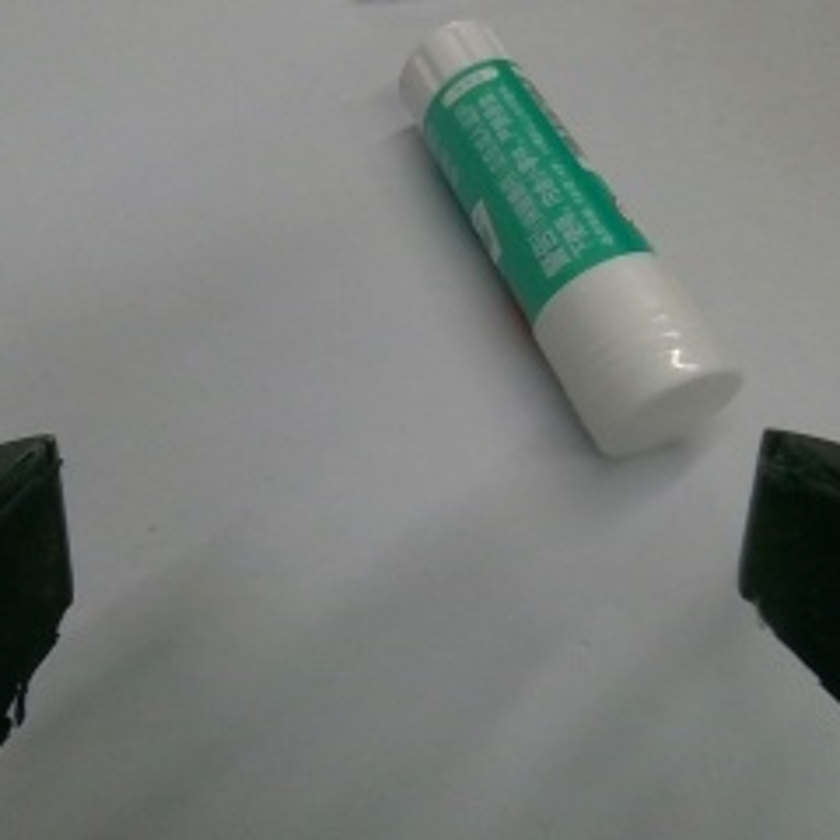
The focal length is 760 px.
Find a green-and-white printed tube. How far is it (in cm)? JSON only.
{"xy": [631, 351], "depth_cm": 12.3}
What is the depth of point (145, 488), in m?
0.13
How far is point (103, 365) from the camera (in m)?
0.14
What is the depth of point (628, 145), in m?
0.18
